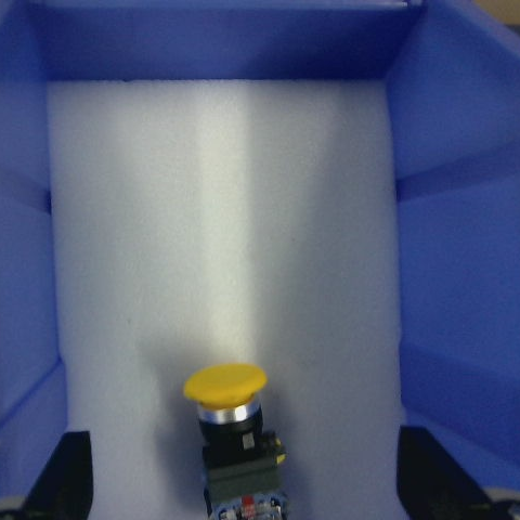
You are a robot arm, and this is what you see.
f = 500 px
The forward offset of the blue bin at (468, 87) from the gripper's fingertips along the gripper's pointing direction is 5 cm.
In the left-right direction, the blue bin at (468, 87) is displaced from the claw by 9 cm to the right.
